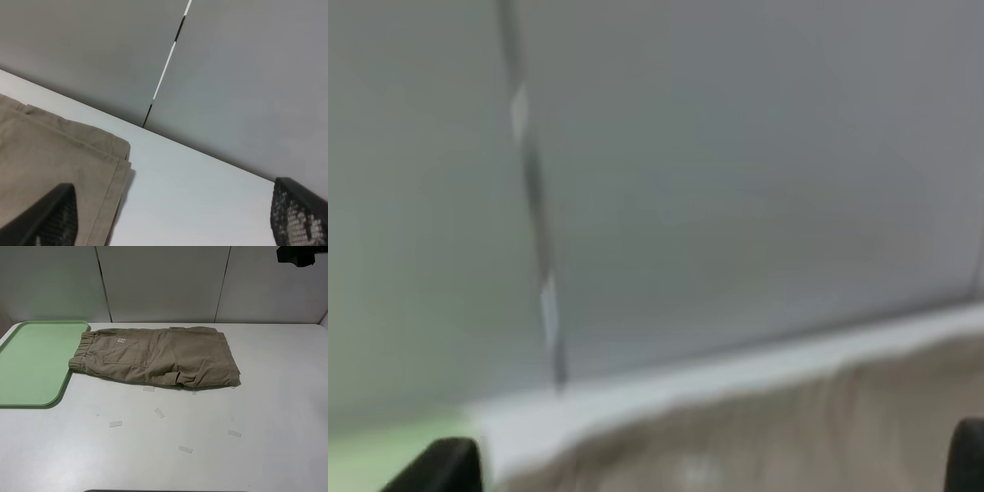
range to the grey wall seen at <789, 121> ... 24.3 inches
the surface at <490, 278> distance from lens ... 25.2 inches
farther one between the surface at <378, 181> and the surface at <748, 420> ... the surface at <748, 420>
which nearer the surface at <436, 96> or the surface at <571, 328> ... the surface at <436, 96>
